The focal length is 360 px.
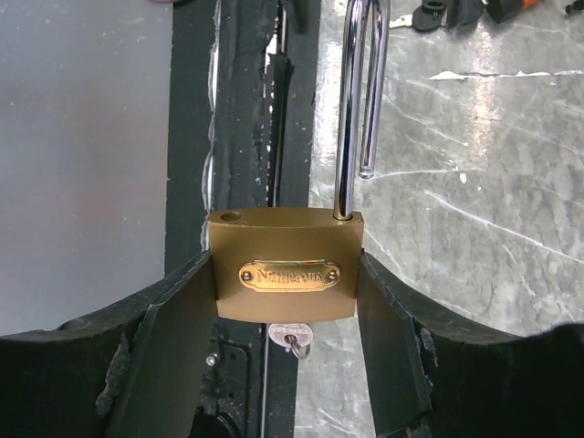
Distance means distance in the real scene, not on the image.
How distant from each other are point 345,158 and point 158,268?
1.048 feet

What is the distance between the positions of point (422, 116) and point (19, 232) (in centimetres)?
49.2

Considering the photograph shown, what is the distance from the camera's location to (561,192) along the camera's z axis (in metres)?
0.279

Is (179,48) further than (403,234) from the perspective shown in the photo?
Yes

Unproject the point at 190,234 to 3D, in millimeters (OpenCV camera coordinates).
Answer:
(-113, 19, 373)

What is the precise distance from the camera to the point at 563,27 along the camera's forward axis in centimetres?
27.6

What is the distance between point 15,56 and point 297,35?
366 millimetres

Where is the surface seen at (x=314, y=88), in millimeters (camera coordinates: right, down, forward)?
(15, -121, 337)

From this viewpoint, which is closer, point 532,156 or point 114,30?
point 532,156

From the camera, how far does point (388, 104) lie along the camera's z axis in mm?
316

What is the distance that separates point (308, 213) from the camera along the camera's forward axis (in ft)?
0.448

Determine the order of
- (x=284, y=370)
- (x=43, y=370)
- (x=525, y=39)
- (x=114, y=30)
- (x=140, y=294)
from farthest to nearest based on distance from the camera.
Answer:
(x=114, y=30)
(x=284, y=370)
(x=525, y=39)
(x=140, y=294)
(x=43, y=370)

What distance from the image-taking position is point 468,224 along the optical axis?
0.299 m

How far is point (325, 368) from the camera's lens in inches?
13.30

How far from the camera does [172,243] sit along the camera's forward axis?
379mm

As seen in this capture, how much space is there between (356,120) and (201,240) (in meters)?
0.281

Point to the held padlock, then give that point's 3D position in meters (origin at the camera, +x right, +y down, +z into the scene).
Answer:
(285,264), at (-0.005, 0.017, 0.130)

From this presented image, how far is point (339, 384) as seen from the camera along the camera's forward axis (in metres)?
0.334
